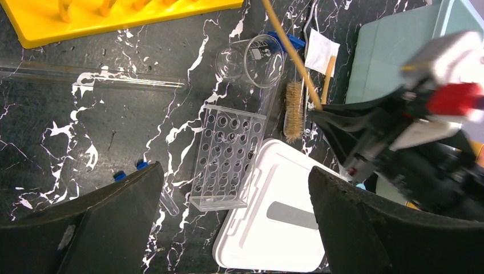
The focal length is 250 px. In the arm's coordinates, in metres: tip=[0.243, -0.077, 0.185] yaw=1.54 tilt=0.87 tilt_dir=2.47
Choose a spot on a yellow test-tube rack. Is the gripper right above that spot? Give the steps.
Yellow test-tube rack: pixel (49, 21)
Spot straight below the gripper: (149, 127)
Error right in the image ≈ -0.081 m
Error up in the image ≈ 0.101 m
Image right, in the arm's axes = (cos(yaw), sin(yaw)) = (cos(1.54), sin(1.54)) = (0.031, 1.000)
Image up, in the arm's axes = (-sin(yaw), cos(yaw)) = (-1.000, 0.031)
Move = error right * image right + error up * image up = -0.081 * (0.031, 1.000) + 0.101 * (-1.000, 0.031) = (-0.104, -0.078) m
New position = tip + move = (0.243, -0.077) + (-0.104, -0.078) = (0.139, -0.155) m
Distance to move = sqrt((-0.104)^2 + (-0.078)^2) = 0.130 m
Lined up (within 0.02 m)? 0.130 >= 0.02, so no
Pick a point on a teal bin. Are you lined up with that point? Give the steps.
Teal bin: pixel (392, 37)
Spot straight below the gripper: (149, 127)
Error right in the image ≈ 0.382 m
Error up in the image ≈ 0.128 m
Image right, in the arm's axes = (cos(yaw), sin(yaw)) = (cos(1.54), sin(1.54)) = (0.031, 1.000)
Image up, in the arm's axes = (-sin(yaw), cos(yaw)) = (-1.000, 0.031)
Move = error right * image right + error up * image up = 0.382 * (0.031, 1.000) + 0.128 * (-1.000, 0.031) = (-0.116, 0.386) m
New position = tip + move = (0.243, -0.077) + (-0.116, 0.386) = (0.127, 0.309) m
Distance to move = sqrt((-0.116)^2 + 0.386^2) = 0.403 m
Lined up (within 0.02 m)? 0.403 >= 0.02, so no
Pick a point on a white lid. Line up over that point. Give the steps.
White lid: pixel (267, 238)
Spot straight below the gripper: (149, 127)
Error right in the image ≈ 0.178 m
Error up in the image ≈ -0.207 m
Image right, in the arm's axes = (cos(yaw), sin(yaw)) = (cos(1.54), sin(1.54)) = (0.031, 1.000)
Image up, in the arm's axes = (-sin(yaw), cos(yaw)) = (-1.000, 0.031)
Move = error right * image right + error up * image up = 0.178 * (0.031, 1.000) + (-0.207) * (-1.000, 0.031) = (0.213, 0.172) m
New position = tip + move = (0.243, -0.077) + (0.213, 0.172) = (0.456, 0.095) m
Distance to move = sqrt(0.213^2 + 0.172^2) = 0.274 m
Lined up before moving (within 0.02 m)? 0.274 >= 0.02, so no
